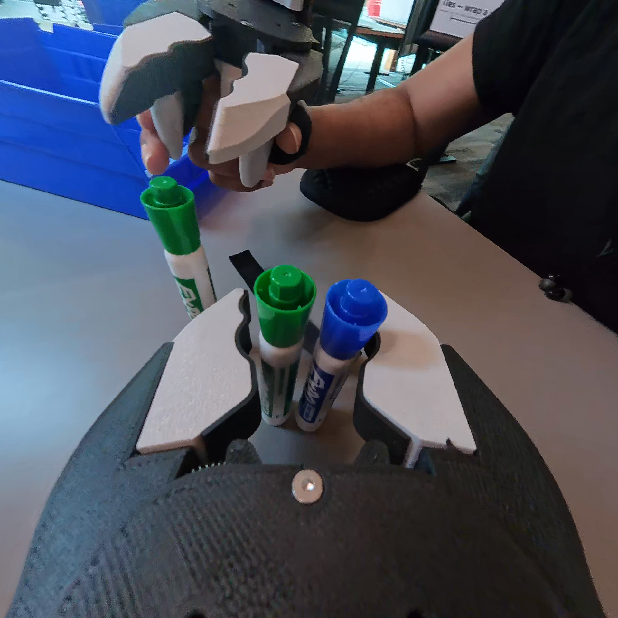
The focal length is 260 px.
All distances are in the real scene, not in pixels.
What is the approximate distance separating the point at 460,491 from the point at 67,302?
262mm

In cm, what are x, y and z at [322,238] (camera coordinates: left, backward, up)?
(-1.5, -28.9, 7.9)

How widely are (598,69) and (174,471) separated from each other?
1.296 feet

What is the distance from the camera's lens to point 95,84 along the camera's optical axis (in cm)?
36.2

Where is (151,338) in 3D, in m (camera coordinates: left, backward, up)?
(0.114, -0.188, -0.021)

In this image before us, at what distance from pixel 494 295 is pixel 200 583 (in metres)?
0.31

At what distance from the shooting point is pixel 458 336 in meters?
0.22

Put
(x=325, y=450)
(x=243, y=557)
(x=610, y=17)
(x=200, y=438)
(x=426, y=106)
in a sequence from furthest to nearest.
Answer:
(x=426, y=106) > (x=610, y=17) > (x=325, y=450) > (x=200, y=438) > (x=243, y=557)

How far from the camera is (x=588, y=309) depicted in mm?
260

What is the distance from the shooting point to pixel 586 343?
0.24 metres

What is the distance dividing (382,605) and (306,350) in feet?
0.53

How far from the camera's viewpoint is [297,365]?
0.11 m

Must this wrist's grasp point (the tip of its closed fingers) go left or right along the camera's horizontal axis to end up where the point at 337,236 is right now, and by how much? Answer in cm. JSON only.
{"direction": "right", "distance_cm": 3.3}

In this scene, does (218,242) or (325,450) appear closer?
(325,450)

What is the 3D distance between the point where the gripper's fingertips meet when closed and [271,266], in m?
0.12

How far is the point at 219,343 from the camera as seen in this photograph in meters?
0.09

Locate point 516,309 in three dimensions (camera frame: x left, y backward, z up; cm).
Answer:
(-20.3, -25.4, -0.1)

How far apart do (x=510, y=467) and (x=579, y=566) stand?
16 millimetres

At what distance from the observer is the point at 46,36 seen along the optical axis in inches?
13.22

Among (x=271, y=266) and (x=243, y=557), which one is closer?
(x=243, y=557)

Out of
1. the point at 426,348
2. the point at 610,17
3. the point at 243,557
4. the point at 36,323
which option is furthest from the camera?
the point at 610,17

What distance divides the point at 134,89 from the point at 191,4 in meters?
0.09

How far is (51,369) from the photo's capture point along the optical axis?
16.5cm

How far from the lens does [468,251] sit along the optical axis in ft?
1.01

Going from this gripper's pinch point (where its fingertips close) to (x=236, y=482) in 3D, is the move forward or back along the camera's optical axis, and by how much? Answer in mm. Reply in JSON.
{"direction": "back", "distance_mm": 94}

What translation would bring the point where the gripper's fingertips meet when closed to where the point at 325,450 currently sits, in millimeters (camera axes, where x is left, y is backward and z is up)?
(-11, -12, -94)
